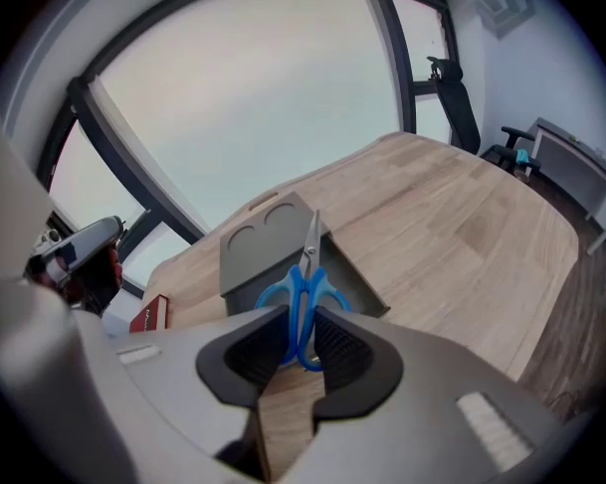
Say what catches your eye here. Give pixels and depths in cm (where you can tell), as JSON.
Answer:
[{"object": "scissors", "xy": [303, 281]}, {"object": "box", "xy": [263, 249], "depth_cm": 29.3}]

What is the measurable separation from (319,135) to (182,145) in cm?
75.7

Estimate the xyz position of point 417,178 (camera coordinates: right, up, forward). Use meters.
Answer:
(0.308, 0.169, 0.327)

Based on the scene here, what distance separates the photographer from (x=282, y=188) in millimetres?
524

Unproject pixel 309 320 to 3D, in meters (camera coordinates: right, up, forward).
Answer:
(0.005, -0.058, 0.105)

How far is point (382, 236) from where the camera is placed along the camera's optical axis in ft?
0.898

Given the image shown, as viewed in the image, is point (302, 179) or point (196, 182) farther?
point (196, 182)

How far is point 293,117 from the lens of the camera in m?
0.658

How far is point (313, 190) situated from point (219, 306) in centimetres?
40.8

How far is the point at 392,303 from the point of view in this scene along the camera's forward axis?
0.201 meters

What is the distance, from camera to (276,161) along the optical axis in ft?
2.601

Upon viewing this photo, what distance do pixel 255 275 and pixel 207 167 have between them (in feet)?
2.468

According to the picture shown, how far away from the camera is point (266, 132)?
0.668 meters

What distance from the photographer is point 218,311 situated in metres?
0.300

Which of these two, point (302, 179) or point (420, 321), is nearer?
point (420, 321)

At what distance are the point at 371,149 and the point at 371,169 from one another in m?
0.159

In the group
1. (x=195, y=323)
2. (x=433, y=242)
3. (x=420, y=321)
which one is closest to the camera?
(x=420, y=321)

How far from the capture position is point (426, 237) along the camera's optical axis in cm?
23.7
